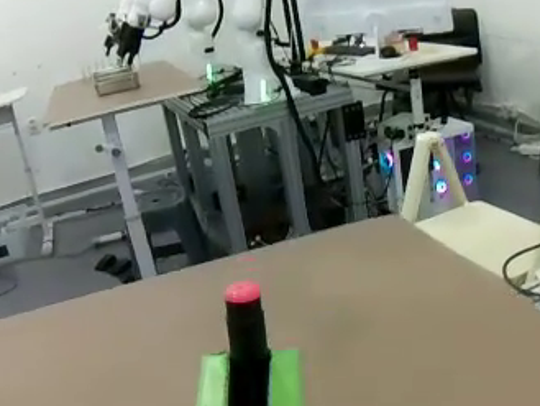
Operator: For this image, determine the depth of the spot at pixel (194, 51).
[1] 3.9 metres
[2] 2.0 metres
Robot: [1]
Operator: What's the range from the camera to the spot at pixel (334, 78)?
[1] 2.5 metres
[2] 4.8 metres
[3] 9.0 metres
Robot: [1]
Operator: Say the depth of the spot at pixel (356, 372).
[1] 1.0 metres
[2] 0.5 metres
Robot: [2]
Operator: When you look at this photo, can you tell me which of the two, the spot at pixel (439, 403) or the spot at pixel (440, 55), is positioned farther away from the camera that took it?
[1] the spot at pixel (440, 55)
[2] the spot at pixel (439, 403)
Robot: [1]
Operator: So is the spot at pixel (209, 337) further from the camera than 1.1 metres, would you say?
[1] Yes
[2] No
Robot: [2]
